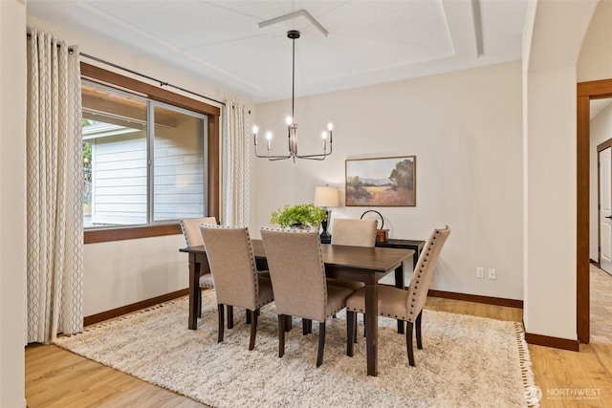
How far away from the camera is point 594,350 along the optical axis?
2.74 metres

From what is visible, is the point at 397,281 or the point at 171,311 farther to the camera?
the point at 171,311

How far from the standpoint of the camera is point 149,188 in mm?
4090

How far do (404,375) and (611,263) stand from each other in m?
4.54

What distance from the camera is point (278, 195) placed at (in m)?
5.44

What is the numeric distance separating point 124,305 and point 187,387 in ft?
6.13

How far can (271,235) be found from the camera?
245 cm

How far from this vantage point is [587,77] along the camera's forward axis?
2.81 metres

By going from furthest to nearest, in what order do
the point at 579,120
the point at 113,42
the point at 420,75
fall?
the point at 420,75
the point at 113,42
the point at 579,120

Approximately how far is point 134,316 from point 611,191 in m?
6.03

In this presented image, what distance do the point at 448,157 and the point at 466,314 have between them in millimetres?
1772

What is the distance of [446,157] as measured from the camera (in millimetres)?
4203

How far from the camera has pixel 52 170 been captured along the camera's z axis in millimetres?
2949

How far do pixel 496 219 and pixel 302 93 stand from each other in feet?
9.83

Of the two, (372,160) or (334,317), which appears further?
(372,160)

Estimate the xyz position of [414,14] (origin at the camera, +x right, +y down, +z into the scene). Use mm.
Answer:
(906, -1580, 2973)

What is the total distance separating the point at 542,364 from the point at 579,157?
1.62 meters

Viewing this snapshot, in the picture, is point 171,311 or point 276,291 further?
point 171,311

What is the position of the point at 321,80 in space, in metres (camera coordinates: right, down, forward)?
(0.20, -1.59, 4.58)

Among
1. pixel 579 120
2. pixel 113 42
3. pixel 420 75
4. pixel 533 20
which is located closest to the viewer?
pixel 533 20

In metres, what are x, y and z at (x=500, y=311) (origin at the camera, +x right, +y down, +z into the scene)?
(2.03, 1.12, 3.71)

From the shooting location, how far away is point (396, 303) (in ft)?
8.13

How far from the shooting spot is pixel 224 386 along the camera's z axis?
2.22 meters
